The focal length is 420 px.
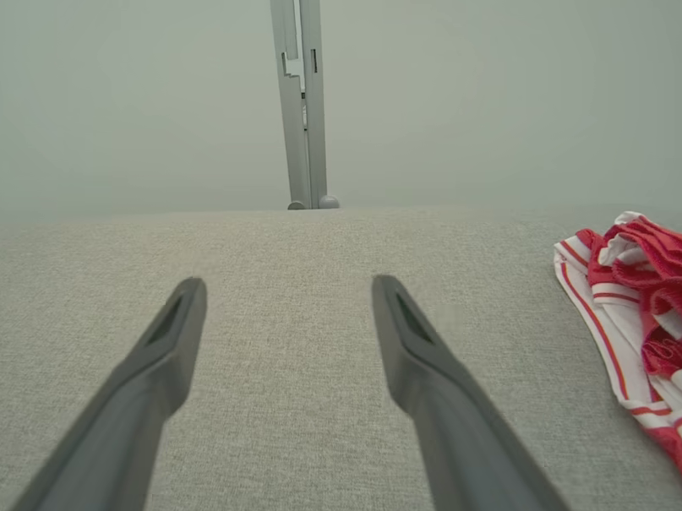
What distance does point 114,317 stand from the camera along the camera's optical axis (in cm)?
30.8

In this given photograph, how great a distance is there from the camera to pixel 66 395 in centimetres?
24.5

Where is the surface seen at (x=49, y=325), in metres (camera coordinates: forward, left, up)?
(0.300, 0.232, -0.057)

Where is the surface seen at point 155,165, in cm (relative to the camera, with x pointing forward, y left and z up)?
(77.6, 36.3, 17.9)

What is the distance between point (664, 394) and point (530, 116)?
59.4 centimetres

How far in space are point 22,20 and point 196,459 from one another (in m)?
0.816

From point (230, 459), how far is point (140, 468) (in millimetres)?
170

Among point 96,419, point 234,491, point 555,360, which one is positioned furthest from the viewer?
point 555,360

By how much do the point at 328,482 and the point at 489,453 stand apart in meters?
0.168

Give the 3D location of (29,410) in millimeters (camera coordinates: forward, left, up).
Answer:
(235, 197, -100)

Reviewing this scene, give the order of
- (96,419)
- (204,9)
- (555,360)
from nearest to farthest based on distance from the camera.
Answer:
(96,419)
(555,360)
(204,9)

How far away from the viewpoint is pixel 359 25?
671 millimetres

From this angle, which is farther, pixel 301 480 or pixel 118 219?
pixel 118 219

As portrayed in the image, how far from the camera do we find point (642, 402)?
9.23 inches

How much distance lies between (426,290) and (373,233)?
10.4 centimetres

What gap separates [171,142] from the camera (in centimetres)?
75.4

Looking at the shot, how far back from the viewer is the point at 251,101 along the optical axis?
2.368 feet

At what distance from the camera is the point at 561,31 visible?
26.61 inches

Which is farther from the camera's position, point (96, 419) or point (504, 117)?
point (504, 117)

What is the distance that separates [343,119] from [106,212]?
53.1cm

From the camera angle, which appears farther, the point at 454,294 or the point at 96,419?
the point at 454,294

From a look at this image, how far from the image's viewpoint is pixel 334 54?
69.3 centimetres

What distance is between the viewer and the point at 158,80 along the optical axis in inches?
27.43
